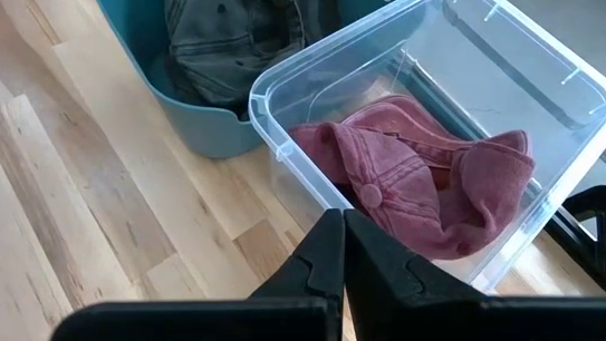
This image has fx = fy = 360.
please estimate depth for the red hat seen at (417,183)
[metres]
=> The camera is 0.253m from the red hat seen at (417,183).
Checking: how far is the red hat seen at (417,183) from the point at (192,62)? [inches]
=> Around 10.0in, point to point.
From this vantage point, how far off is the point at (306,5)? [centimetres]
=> I'd say 42.8cm.
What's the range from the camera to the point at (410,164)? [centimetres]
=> The camera is 26.6cm from the point at (410,164).
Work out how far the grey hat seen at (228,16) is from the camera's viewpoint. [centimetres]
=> Somewhere near 38.4cm.
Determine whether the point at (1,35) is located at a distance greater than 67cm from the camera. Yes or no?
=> no
